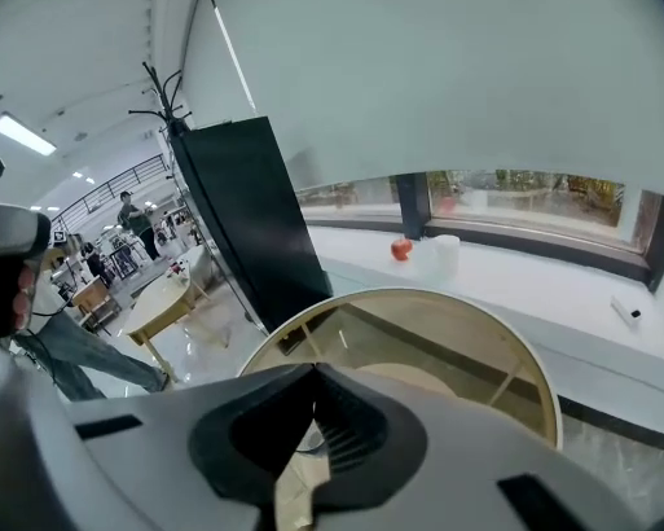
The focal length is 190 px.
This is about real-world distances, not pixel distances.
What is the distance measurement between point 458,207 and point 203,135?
41.84 inches

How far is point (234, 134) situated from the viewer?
0.613 m

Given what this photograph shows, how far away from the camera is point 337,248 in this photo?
3.340 feet

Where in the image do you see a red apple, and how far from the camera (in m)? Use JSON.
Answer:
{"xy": [401, 249], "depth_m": 0.712}

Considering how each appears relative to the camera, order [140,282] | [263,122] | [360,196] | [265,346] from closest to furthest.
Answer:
[265,346], [263,122], [360,196], [140,282]

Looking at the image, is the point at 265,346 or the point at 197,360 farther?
the point at 197,360

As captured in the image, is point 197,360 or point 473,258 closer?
point 473,258

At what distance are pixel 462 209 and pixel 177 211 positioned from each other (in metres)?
4.685

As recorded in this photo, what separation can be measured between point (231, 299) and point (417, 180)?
178.1cm

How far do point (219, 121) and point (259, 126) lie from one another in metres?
1.378

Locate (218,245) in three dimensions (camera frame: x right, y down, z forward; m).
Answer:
(-0.450, -0.081, 0.699)

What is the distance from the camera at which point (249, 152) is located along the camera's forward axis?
2.196 ft

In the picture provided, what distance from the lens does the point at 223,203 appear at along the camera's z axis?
25.54 inches

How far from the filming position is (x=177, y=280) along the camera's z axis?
1.125m

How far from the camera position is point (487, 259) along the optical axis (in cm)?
58.5

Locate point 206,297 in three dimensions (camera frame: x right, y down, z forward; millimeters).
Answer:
(-1363, 346, 1871)

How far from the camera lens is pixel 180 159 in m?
0.525

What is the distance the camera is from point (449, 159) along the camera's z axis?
516 mm
